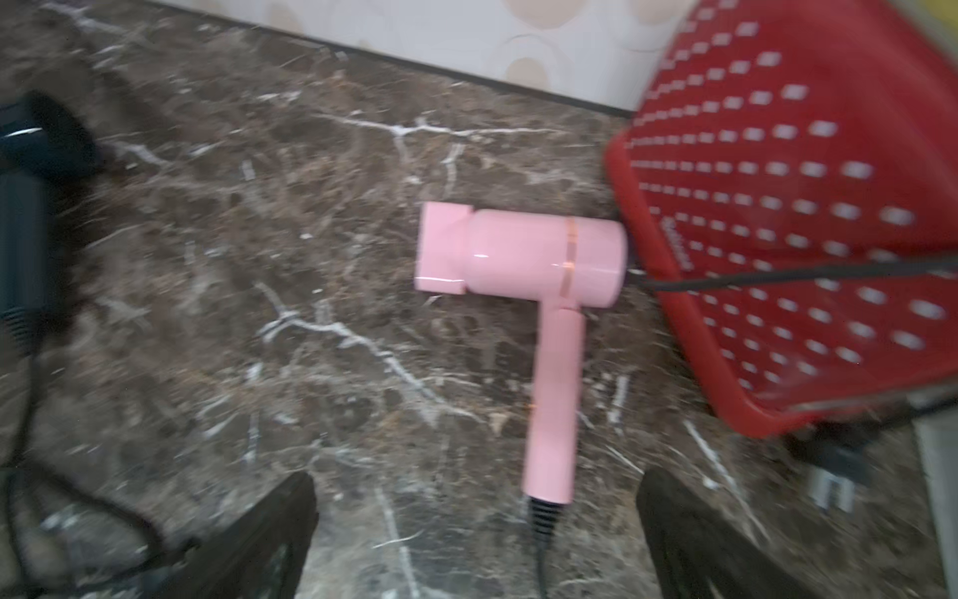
Question: What's the depth of the handle at column 557, row 377 in this frame (centimeters)? Round it. Number only.
Answer: 24

Question: What's the depth of the pink hair dryer at column 554, row 260 in this frame (centimeters)? Round it. Number only.
Answer: 25

Question: so is the handle at column 557, row 377 left of the tool tip or what
Answer: no

